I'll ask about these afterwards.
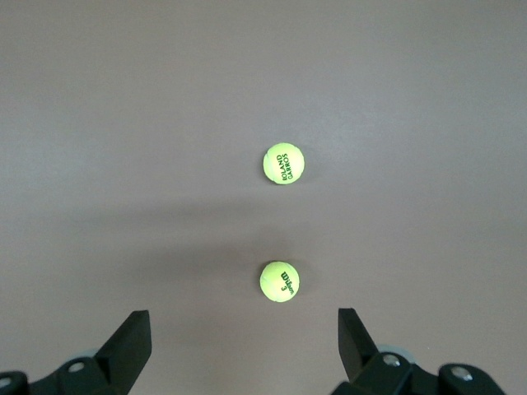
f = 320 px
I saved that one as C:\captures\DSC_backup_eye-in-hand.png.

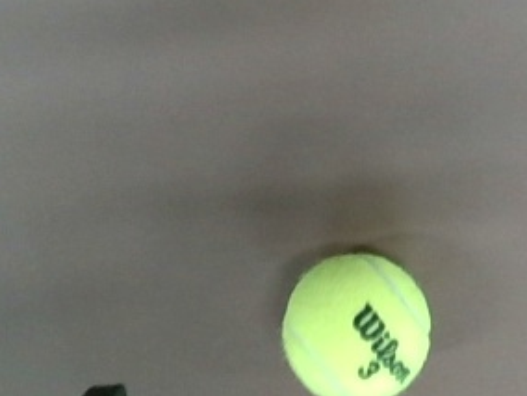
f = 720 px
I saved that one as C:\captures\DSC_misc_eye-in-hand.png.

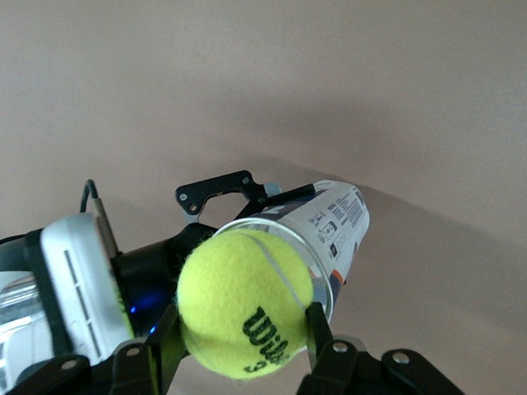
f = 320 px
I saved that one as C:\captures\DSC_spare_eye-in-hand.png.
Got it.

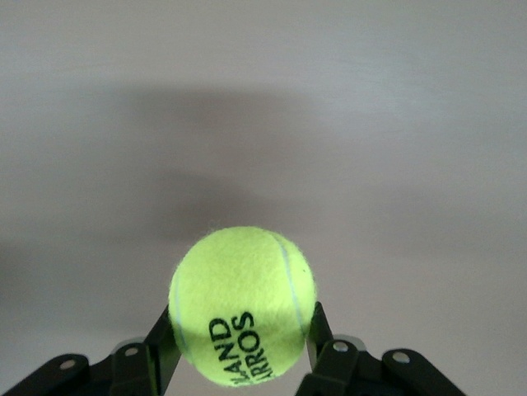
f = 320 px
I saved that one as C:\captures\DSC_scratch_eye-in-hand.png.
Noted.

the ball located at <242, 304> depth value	11.5cm
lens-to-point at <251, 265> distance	12.3cm
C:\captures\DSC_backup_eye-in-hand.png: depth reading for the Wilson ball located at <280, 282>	52.3cm
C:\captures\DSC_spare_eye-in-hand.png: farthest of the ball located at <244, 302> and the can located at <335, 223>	the can
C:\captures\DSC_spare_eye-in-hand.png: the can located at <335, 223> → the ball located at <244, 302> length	9.6cm
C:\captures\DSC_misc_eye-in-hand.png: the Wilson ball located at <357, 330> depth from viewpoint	30.4cm
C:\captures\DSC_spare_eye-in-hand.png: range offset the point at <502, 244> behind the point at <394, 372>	19.3cm
